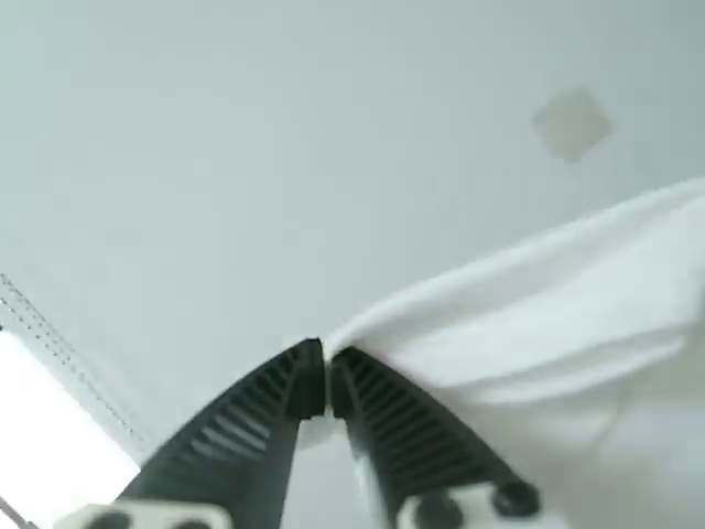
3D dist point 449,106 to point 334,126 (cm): 12
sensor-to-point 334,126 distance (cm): 53
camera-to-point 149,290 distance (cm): 55
